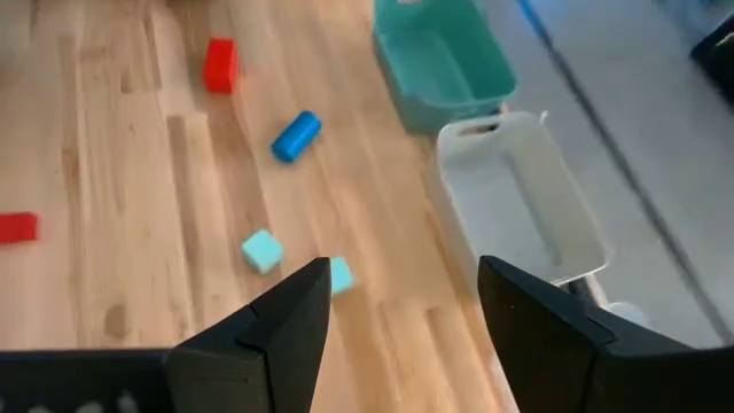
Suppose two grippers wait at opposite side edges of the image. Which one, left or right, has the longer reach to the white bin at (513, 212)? Left
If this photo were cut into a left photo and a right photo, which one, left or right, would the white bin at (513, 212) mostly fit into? Right
